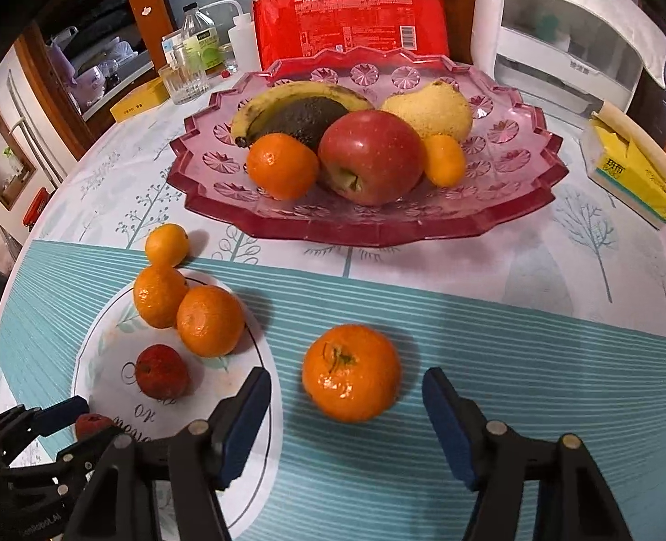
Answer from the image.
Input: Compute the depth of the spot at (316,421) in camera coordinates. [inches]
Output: 5.1in
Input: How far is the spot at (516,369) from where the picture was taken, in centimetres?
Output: 12.7cm
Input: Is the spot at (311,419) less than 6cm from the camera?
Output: no
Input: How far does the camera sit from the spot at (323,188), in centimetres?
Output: 18.0cm
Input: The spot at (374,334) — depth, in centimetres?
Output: 11.9cm
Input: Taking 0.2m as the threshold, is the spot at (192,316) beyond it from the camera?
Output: no
